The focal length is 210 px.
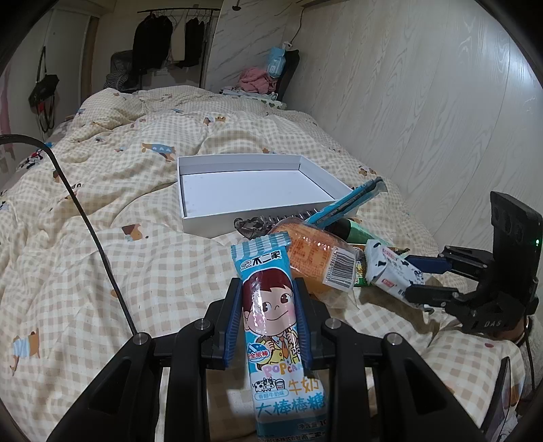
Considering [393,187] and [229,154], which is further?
[393,187]

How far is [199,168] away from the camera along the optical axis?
1.190 ft

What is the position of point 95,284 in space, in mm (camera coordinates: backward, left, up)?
(-132, 148, -45)

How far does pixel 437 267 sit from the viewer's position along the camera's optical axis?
0.168 meters

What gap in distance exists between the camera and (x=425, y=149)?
541 millimetres

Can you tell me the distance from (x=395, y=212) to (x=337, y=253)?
1.649 ft

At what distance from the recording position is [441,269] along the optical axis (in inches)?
6.51

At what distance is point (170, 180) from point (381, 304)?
14.02 inches

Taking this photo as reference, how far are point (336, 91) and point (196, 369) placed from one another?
1296 millimetres

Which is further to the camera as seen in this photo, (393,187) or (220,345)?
(393,187)

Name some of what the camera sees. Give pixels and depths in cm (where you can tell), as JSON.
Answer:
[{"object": "black cable", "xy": [92, 231]}, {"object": "pink cloth", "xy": [255, 80], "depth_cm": 128.6}, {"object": "checked quilt", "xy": [129, 190], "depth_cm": 25.8}, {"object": "blue lollipop packet", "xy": [275, 326], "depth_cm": 9.6}, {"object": "orange bread packet", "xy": [316, 258], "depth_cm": 15.1}, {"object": "open white box", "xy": [251, 190], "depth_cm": 34.9}]

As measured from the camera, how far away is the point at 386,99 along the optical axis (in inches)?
25.72

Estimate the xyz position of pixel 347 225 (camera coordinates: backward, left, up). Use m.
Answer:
(-0.230, -0.094, 0.007)

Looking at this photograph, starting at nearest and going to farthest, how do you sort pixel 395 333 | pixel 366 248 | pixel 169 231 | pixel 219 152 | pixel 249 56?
1. pixel 395 333
2. pixel 366 248
3. pixel 169 231
4. pixel 219 152
5. pixel 249 56

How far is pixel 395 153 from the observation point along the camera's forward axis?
681mm

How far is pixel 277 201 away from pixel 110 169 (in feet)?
0.972

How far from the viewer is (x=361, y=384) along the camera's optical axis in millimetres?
47

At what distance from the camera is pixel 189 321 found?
0.438 ft
